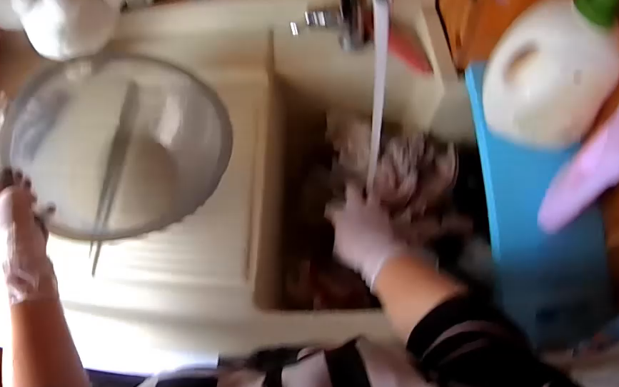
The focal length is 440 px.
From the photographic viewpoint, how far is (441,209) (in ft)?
2.39

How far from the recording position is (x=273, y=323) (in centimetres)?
52.8

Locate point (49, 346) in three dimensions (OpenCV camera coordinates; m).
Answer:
(-0.252, 0.173, 0.379)

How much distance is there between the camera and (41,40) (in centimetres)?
59.3

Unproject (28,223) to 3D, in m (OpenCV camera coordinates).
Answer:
(-0.305, 0.046, 0.415)

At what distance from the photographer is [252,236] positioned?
59.4cm

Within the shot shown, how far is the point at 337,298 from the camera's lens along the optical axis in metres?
0.68

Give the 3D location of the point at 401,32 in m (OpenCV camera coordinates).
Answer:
(0.179, -0.285, 0.763)

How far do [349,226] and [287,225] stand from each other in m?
0.18

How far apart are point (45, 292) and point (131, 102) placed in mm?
396

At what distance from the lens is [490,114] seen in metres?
0.56

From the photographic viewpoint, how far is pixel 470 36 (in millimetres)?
598

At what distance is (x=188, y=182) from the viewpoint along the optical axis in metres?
0.59

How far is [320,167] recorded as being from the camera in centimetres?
78.9
